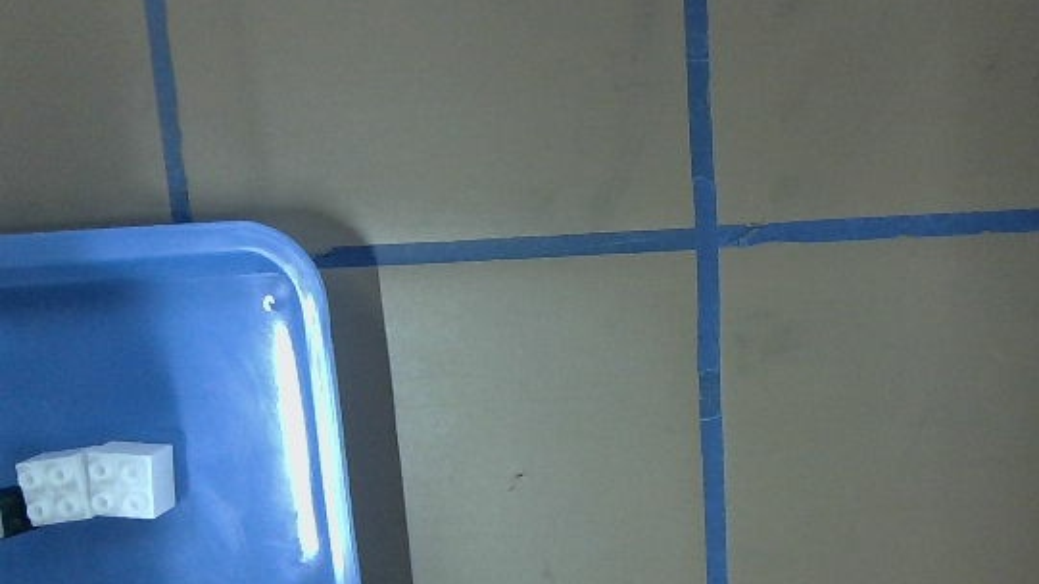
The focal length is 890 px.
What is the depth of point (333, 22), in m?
0.399
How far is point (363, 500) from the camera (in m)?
0.444
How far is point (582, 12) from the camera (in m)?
0.391
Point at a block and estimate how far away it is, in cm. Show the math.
Position in the image: (129, 473)
Endpoints: (129, 442), (129, 517)
Span in pixels = 517 - 442 = 75 px
Actual span ≈ 3.6 cm
Depth = focal length * actual span / span in pixels = 890 * 3.6 / 75 = 42.7 cm
